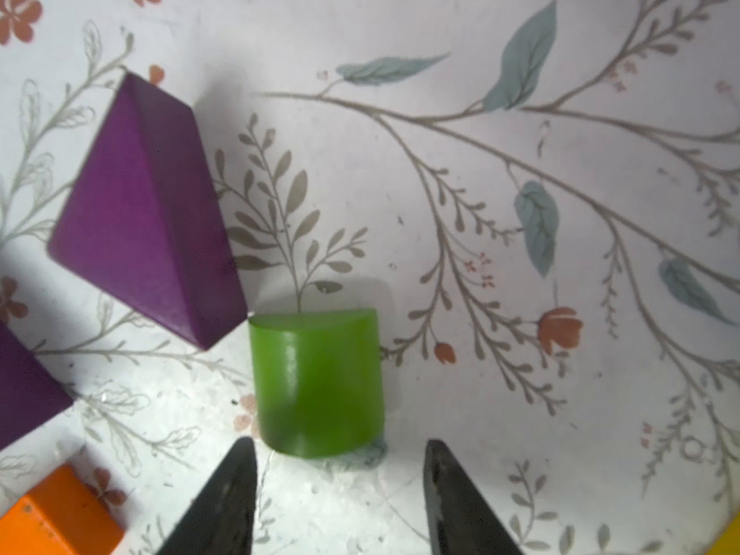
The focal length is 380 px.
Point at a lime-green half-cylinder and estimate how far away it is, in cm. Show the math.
Location: (316, 352)
Edge pixels: (255, 388), (381, 379)
Apparent size = sqrt((381 - 255)^2 + (388 - 379)^2) = 126 px
Real size ≈ 3.2 cm
Distance = focal length * real size / apparent size = 380 * 3.2 / 126 = 9.7 cm
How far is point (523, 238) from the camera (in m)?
0.101
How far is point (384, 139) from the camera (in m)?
0.102
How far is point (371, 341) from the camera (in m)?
0.096
